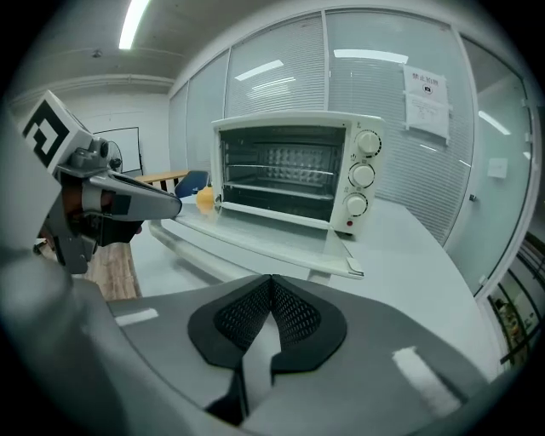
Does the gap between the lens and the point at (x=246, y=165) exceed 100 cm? nope
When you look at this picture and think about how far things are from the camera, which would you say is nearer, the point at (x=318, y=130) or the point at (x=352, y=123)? the point at (x=352, y=123)
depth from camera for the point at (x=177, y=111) approx. 167.7 cm
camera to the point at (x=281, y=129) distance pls approx. 27.5 cm
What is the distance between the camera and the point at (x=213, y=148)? approx. 31.6 cm
